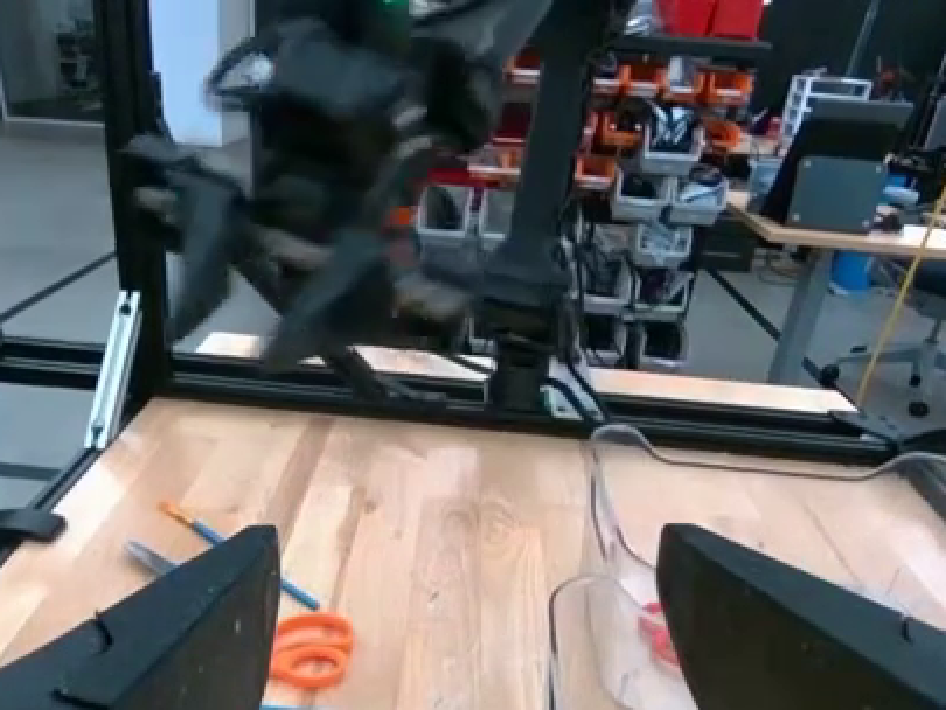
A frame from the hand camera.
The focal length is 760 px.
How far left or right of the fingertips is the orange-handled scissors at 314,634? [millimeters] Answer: 60 millimeters left
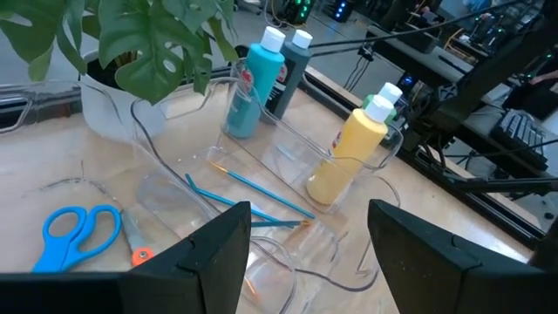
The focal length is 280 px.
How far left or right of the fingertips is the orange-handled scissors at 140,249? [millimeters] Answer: 142 millimeters left
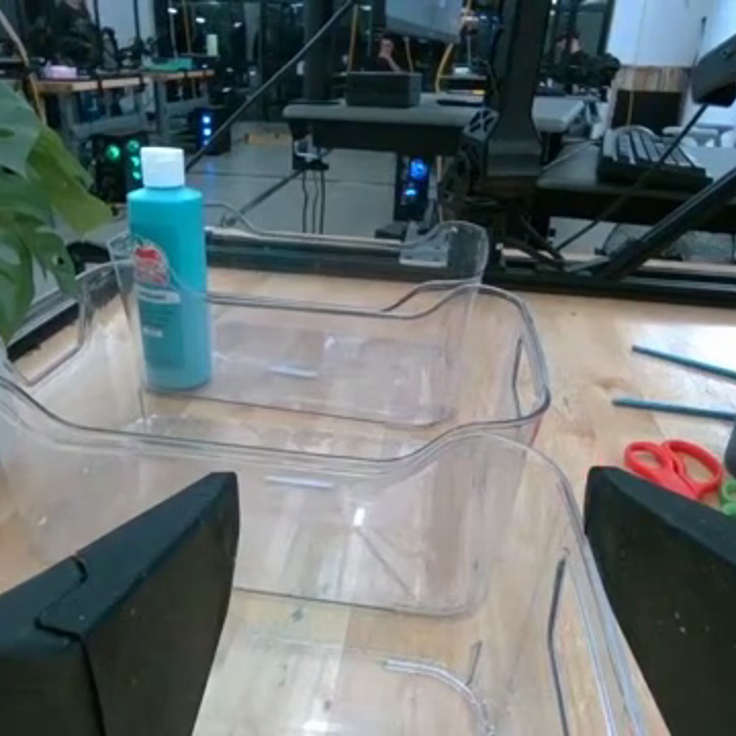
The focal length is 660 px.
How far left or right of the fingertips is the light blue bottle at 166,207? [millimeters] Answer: 126 millimeters left
